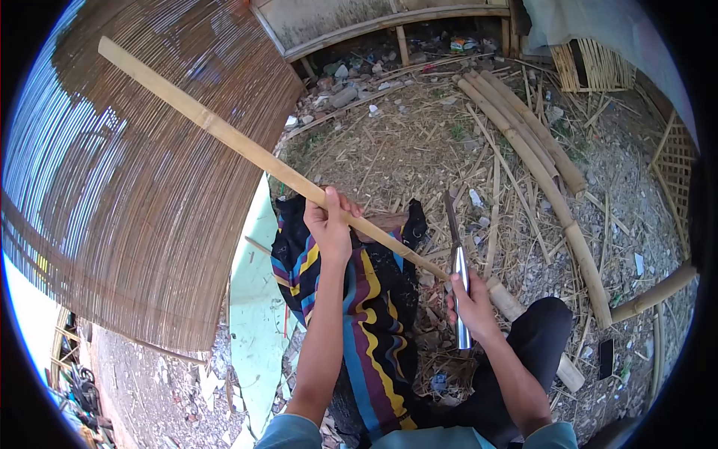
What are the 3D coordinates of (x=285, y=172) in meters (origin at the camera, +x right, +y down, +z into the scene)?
(-0.091, -0.057, 0.291)

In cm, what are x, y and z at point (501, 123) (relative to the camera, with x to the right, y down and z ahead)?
(78.8, -49.0, 97.7)

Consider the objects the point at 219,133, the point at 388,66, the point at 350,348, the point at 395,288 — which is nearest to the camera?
the point at 219,133

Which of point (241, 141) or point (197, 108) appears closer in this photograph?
point (197, 108)

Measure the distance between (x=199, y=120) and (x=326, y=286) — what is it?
289 mm

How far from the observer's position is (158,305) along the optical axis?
0.748m

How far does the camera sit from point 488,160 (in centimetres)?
98.9

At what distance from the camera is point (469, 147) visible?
104.6 centimetres

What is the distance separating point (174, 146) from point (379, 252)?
1.086 metres

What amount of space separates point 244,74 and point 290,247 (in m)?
1.091

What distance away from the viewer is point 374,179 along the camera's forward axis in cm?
116.7

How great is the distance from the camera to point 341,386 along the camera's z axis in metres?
0.340

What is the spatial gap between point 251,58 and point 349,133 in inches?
33.70

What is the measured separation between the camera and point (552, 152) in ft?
2.593

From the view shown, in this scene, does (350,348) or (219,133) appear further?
(350,348)

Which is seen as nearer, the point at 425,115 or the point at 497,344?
the point at 497,344

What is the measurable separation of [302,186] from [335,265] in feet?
0.415

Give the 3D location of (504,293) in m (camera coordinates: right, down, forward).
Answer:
(0.508, 0.266, 0.627)

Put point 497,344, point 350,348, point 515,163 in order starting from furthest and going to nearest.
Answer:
point 515,163
point 350,348
point 497,344

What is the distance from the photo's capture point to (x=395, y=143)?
1224 mm

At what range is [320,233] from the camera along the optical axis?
0.333 m

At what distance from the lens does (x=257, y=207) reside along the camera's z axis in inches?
54.32

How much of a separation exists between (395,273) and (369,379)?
49.3 centimetres
